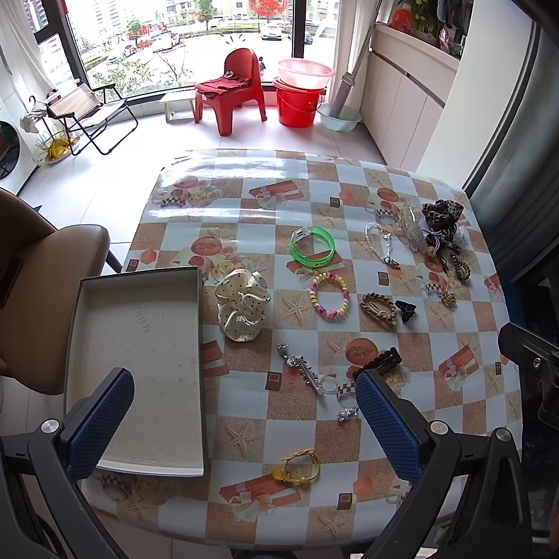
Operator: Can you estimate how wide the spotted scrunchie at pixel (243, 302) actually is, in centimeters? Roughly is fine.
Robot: 7 cm
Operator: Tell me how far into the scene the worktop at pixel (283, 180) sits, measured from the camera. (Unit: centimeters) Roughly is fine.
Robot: 50 cm
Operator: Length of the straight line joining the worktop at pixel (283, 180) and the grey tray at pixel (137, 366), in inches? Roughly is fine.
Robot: 17 in
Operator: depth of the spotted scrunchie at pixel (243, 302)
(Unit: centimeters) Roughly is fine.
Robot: 36 cm
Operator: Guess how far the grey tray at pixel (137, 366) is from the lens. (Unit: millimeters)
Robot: 352 mm
